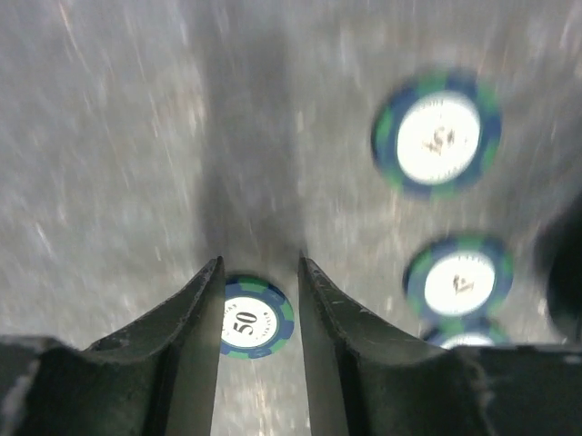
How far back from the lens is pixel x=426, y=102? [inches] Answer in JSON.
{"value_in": 4.9}
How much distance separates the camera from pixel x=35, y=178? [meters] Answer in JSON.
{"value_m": 0.133}
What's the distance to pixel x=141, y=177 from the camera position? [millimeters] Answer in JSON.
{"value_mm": 134}
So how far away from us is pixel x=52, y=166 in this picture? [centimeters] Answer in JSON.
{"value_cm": 13.1}
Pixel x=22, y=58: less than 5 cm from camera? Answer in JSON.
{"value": false}
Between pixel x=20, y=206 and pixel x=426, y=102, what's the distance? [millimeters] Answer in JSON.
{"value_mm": 145}
